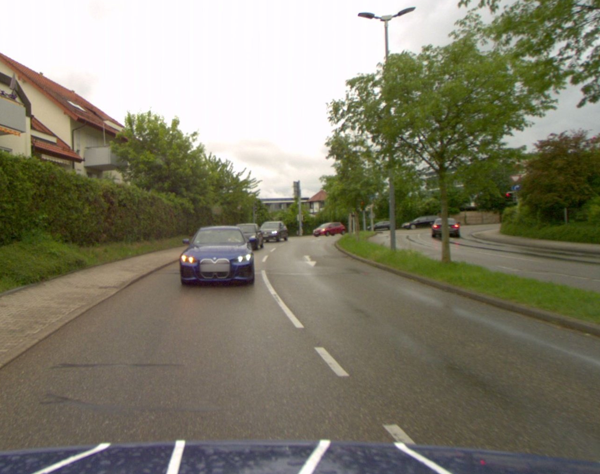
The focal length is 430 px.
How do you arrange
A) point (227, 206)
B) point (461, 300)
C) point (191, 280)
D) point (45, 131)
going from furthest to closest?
point (227, 206) > point (45, 131) > point (191, 280) > point (461, 300)

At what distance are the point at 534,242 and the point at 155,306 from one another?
80.3 ft

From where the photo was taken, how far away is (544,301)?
873 centimetres

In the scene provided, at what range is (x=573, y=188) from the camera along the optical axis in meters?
28.9

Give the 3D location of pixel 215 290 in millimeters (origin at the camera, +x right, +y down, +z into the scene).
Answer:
(-2141, 1317, 10426)

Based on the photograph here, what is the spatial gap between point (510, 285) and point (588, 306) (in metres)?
1.90

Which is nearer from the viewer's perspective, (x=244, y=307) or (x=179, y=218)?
(x=244, y=307)

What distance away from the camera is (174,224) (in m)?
26.3

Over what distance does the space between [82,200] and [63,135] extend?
1478 cm

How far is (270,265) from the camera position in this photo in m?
16.3

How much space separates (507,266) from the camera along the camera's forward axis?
1630 cm

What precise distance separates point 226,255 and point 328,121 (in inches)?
208

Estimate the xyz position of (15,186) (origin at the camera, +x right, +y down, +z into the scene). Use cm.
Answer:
(-797, -140, 1039)

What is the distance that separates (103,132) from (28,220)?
68.5ft

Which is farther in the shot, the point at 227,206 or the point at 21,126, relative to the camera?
the point at 227,206

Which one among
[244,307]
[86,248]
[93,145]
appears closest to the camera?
[244,307]

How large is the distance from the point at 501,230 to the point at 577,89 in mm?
34451

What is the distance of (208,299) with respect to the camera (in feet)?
30.1

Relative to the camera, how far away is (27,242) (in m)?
11.1

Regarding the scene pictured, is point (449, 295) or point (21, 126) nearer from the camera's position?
point (449, 295)

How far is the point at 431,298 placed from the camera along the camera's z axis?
9909mm

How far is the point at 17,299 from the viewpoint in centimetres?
782

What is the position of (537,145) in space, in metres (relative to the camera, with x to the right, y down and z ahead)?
(12.44, -5.17, 28.39)
